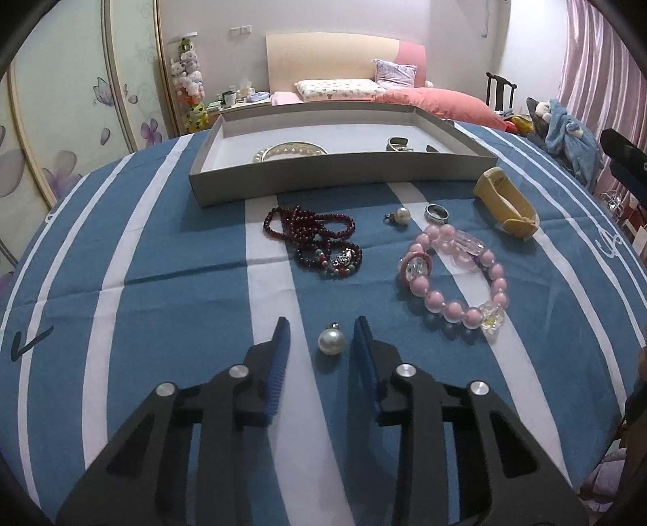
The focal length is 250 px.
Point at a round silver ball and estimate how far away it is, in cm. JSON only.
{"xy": [331, 342], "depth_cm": 11.5}
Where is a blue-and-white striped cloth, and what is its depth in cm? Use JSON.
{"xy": [151, 289], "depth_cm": 14.3}
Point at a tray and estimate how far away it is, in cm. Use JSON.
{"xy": [354, 132], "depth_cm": 31.4}
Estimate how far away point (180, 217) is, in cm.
19.3
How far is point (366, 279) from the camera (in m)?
0.151
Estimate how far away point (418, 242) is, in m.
0.163
